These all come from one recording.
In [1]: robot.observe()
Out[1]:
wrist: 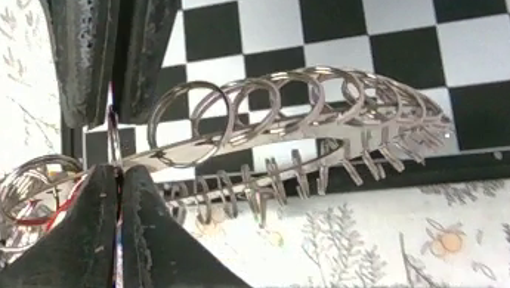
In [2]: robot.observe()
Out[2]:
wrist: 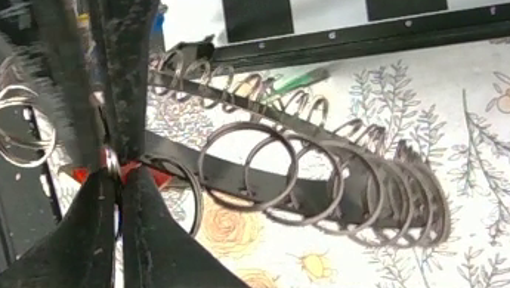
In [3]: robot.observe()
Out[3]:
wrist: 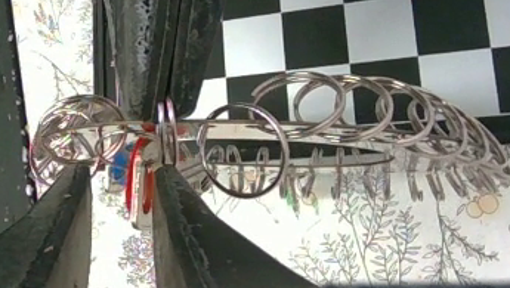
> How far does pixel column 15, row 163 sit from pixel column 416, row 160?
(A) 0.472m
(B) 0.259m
B
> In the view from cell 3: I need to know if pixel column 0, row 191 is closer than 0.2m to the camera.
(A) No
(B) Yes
A
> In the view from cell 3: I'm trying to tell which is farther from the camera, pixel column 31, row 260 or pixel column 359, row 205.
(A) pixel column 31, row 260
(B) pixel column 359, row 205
B
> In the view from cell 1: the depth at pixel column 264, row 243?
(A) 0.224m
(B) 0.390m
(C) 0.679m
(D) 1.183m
B
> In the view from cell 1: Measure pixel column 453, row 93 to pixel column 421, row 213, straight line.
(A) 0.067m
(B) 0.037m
A
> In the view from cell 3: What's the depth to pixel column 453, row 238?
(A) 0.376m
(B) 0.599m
A
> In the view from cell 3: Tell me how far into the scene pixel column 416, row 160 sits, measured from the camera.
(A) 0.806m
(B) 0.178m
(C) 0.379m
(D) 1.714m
C
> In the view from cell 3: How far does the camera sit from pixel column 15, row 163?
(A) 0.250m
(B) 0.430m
B
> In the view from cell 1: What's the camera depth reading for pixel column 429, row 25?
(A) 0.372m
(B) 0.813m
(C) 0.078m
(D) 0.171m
A
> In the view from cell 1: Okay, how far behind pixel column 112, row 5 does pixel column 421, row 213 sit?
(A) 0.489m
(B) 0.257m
B
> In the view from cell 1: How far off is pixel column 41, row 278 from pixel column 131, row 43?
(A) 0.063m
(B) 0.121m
A
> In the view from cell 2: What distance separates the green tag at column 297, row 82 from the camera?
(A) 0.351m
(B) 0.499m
A
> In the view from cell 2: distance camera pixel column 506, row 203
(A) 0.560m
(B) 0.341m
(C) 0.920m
B
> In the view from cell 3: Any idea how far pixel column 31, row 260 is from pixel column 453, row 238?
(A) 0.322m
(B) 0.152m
A
